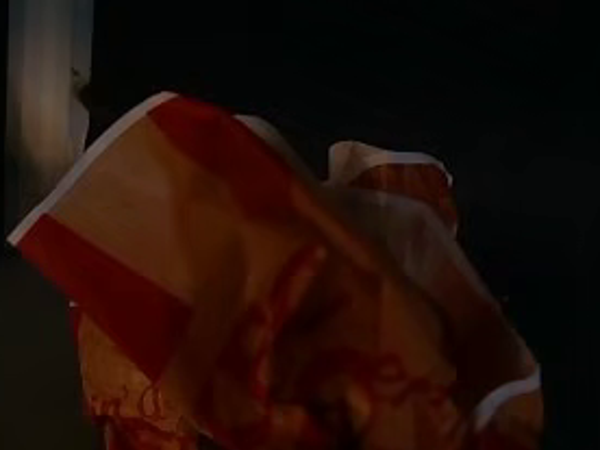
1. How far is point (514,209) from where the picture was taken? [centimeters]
About 58.0 centimeters from the camera.
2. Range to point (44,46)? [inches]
Maybe 22.7 inches.
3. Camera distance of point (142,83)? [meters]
0.576 meters from the camera.
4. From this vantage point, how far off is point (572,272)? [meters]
0.583 meters or so.
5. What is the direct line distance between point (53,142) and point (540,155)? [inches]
Close to 12.6 inches.
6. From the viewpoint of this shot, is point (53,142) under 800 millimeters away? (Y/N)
Y
